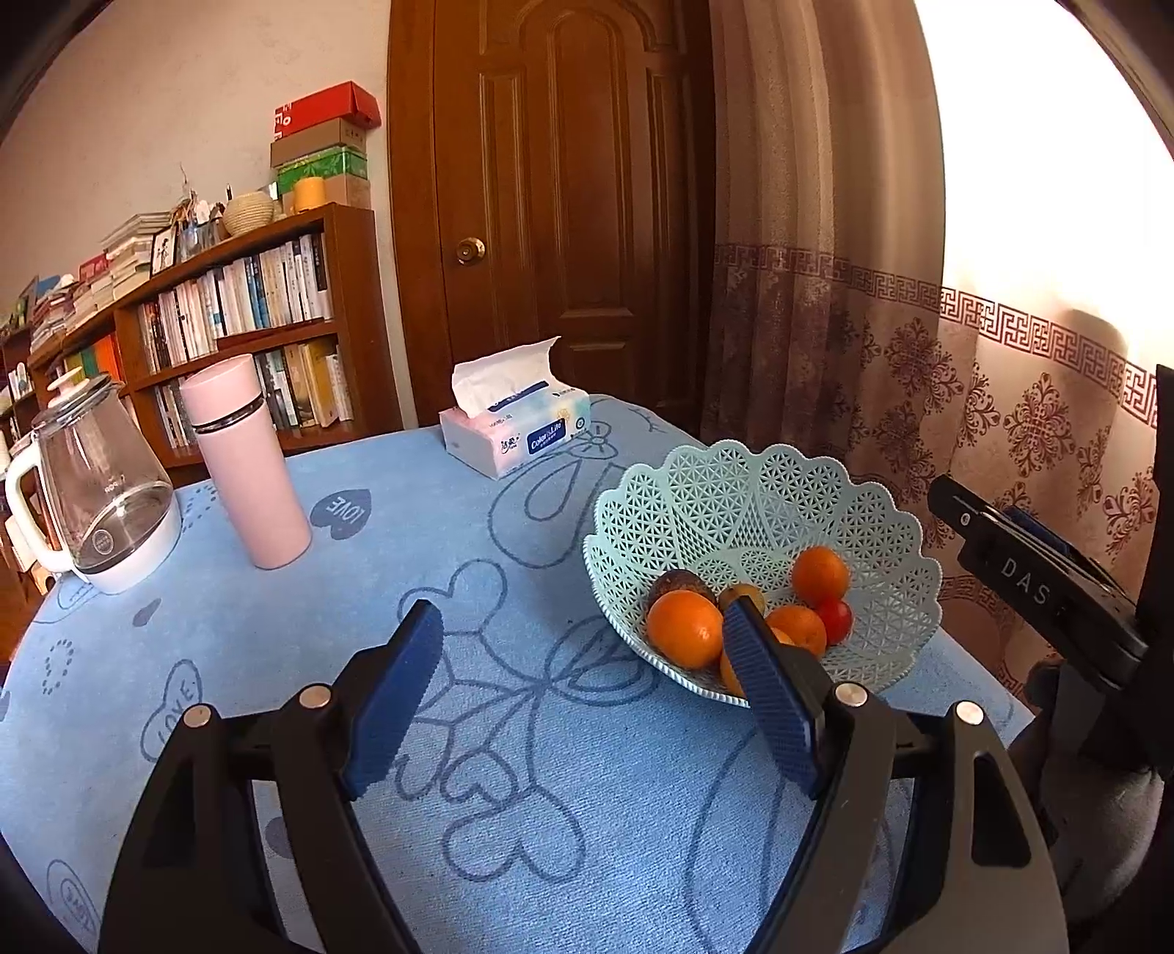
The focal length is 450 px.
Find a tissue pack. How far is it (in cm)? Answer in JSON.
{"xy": [513, 426], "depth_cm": 40.0}
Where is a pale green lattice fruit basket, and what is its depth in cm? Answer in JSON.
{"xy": [734, 485], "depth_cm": 32.7}
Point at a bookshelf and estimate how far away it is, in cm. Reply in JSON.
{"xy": [241, 309], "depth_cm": 83.4}
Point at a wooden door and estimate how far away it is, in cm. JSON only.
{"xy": [557, 206], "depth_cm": 96.7}
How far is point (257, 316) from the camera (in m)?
0.852
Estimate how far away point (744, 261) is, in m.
0.789
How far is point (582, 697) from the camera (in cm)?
21.8
